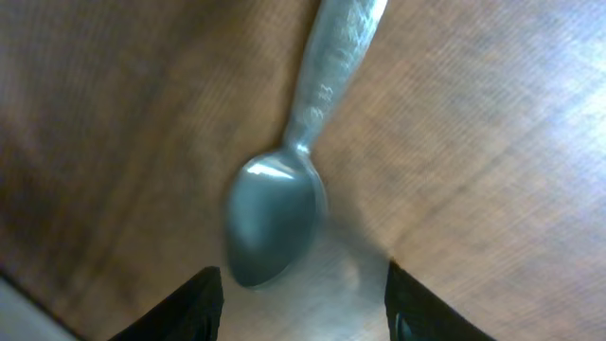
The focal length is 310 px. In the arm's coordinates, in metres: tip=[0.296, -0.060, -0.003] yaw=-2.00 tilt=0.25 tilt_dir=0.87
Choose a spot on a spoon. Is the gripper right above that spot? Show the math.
Spoon: at (276, 204)
Spot straight below the gripper: (305, 267)
Offset right in the picture: about -0.009 m
Offset up in the picture: about 0.022 m
Picture right, in the arm's axes = (cos(yaw), sin(yaw)) = (cos(-2.00), sin(-2.00)) = (-0.416, -0.909)
Picture up, in the arm's axes = (-sin(yaw), cos(yaw)) = (0.909, -0.416)
Move = offset right * picture right + offset up * picture up = -0.009 * (-0.416, -0.909) + 0.022 * (0.909, -0.416) = (0.024, -0.001) m
Target = tip + move = (0.296, -0.060) + (0.024, -0.001) = (0.320, -0.061) m
Length of the move = sqrt(0.024^2 + (-0.001)^2) = 0.024 m
Lined up (within 0.02 m)? 0.024 >= 0.02, so no
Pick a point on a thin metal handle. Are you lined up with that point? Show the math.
Thin metal handle: at (347, 18)
Spot straight below the gripper: (305, 267)
Offset right in the picture: about 0.010 m
Offset up in the picture: about 0.074 m
Picture right, in the arm's axes = (cos(yaw), sin(yaw)) = (cos(-2.00), sin(-2.00)) = (-0.416, -0.909)
Picture up, in the arm's axes = (-sin(yaw), cos(yaw)) = (0.909, -0.416)
Move = offset right * picture right + offset up * picture up = 0.010 * (-0.416, -0.909) + 0.074 * (0.909, -0.416) = (0.063, -0.040) m
Target = tip + move = (0.296, -0.060) + (0.063, -0.040) = (0.359, -0.100) m
Length of the move = sqrt(0.063^2 + (-0.040)^2) = 0.075 m
Lined up (within 0.02 m)? 0.075 >= 0.02, so no
